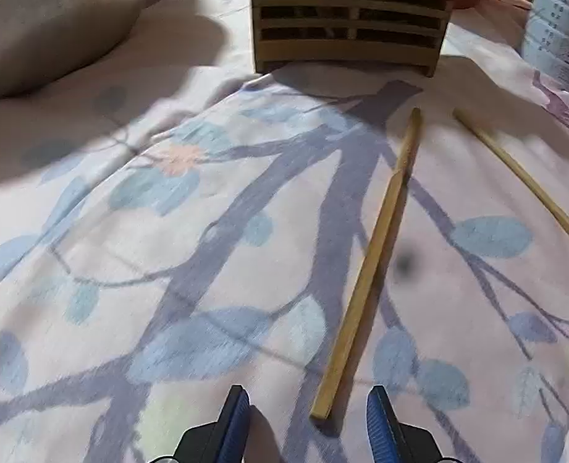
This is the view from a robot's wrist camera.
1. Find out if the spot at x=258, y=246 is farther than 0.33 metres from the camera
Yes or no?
no
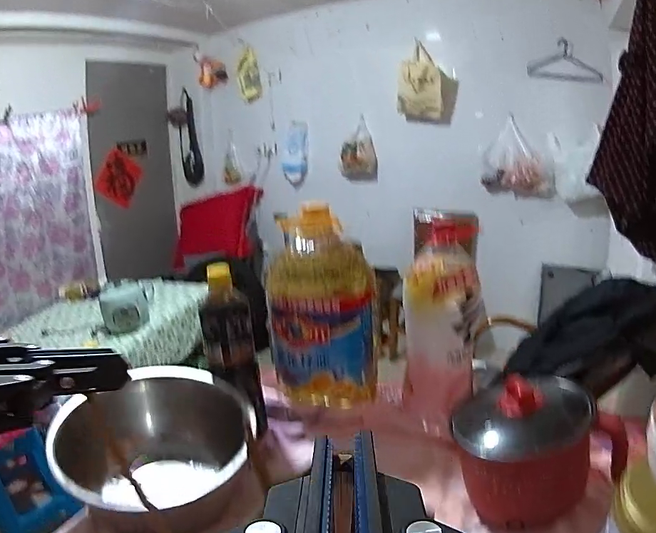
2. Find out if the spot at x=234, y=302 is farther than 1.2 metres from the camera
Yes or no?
no
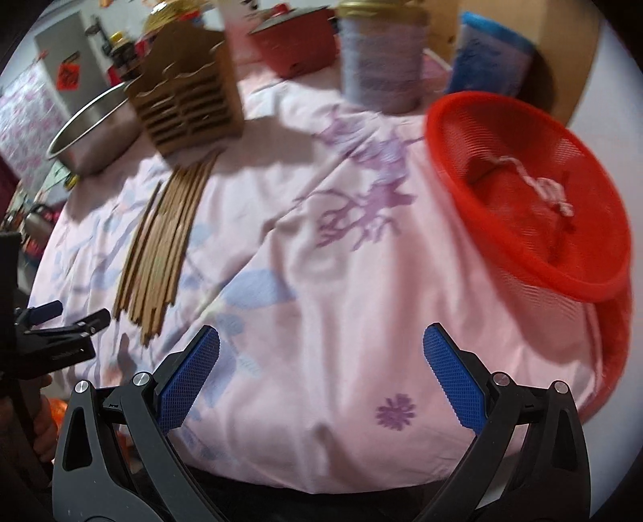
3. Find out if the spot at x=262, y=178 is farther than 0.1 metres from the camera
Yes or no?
yes
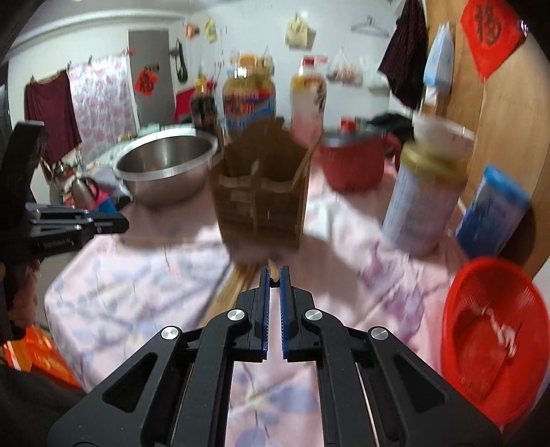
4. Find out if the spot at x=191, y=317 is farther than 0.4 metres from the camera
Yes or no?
no
